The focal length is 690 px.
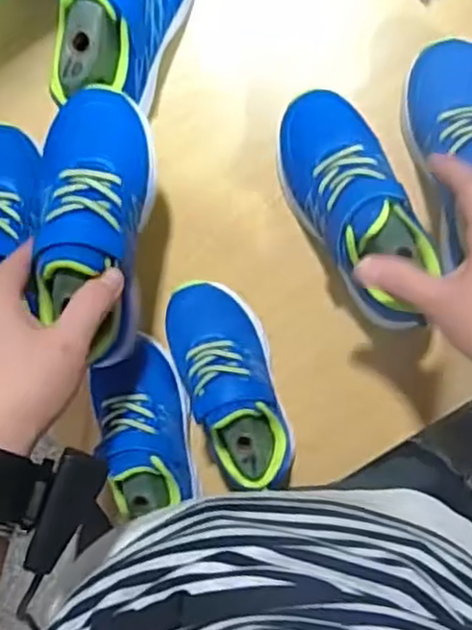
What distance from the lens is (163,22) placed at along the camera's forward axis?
52.2cm

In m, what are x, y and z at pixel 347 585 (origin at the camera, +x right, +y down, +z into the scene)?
(0.059, 0.142, 0.356)

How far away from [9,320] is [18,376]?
0.119 feet

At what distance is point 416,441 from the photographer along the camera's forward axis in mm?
576

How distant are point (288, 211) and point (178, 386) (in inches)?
6.43

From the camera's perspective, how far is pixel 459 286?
1.368 feet

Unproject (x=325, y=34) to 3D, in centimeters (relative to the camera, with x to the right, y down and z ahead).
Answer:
(7.1, -22.0, 55.1)

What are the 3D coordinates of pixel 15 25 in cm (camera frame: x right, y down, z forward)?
(-17.2, -22.7, 56.0)

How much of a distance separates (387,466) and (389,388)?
6.9cm

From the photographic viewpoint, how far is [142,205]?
1.579 feet

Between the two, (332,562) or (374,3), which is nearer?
(332,562)

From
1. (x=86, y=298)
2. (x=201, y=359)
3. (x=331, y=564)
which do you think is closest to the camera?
(x=331, y=564)

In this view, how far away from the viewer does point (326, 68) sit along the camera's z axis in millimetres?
551

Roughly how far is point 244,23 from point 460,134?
0.642 ft

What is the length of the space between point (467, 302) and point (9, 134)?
355 millimetres

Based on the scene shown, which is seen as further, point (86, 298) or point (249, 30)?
point (249, 30)

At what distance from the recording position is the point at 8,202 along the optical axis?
0.51 meters

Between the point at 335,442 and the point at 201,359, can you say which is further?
the point at 335,442

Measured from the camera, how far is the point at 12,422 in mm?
379

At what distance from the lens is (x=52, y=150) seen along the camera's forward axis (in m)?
0.48

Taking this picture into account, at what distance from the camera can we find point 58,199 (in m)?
0.45

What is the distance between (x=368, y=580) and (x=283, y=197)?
0.994 ft

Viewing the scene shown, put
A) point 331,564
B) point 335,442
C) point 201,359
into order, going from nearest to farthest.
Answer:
point 331,564, point 201,359, point 335,442
